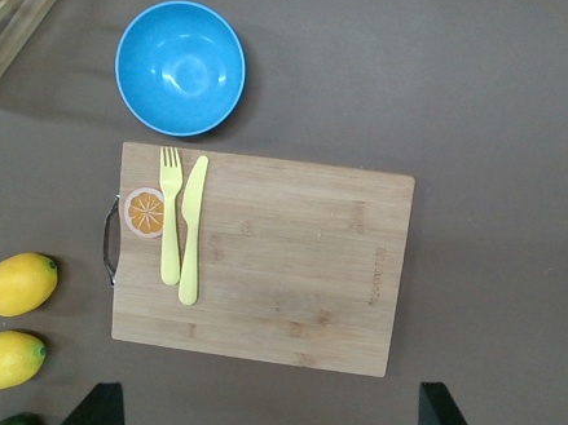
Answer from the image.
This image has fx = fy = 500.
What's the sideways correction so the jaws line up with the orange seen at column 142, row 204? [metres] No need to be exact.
Left 0.17 meters.
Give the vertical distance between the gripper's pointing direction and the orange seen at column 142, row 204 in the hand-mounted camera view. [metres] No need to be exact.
Up 0.03 meters.
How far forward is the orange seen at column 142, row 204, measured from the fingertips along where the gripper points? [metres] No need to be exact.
0.41 meters.
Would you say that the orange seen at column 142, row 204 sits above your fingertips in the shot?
Yes.
